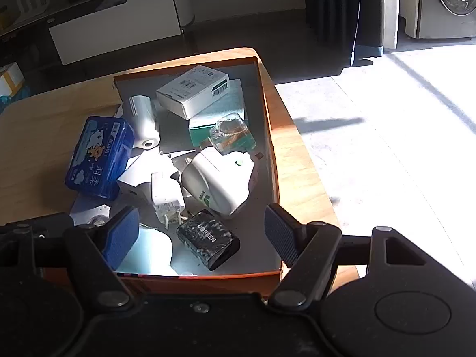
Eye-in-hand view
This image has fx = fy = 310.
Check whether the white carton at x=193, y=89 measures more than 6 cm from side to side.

yes

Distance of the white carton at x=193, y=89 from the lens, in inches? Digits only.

14.3

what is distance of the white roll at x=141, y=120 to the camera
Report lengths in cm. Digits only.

35.6

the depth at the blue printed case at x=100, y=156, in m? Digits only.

0.321

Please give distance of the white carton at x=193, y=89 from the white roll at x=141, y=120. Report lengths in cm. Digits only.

7.3

